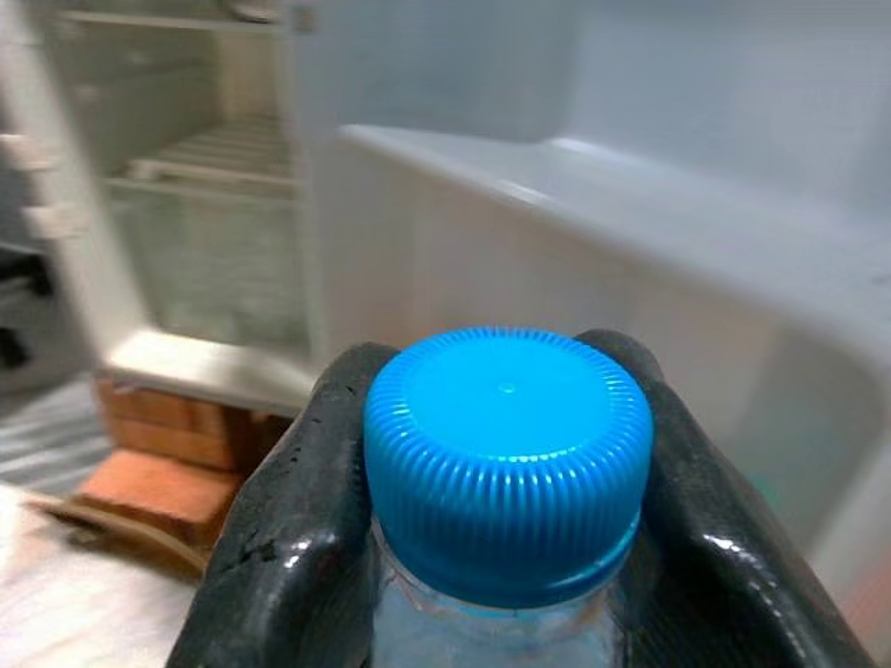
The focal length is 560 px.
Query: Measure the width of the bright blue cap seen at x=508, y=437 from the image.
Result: About 0.03 meters, judging by the image.
